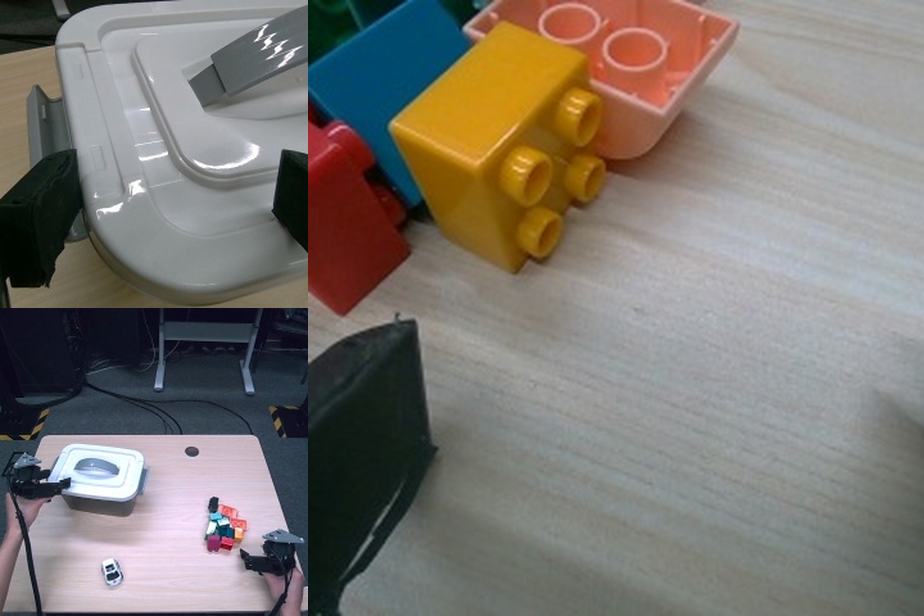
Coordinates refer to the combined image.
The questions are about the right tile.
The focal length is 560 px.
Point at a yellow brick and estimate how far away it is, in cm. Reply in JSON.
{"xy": [496, 147], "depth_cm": 8.8}
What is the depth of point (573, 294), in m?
0.112
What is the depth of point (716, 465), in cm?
9.6
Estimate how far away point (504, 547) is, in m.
0.091
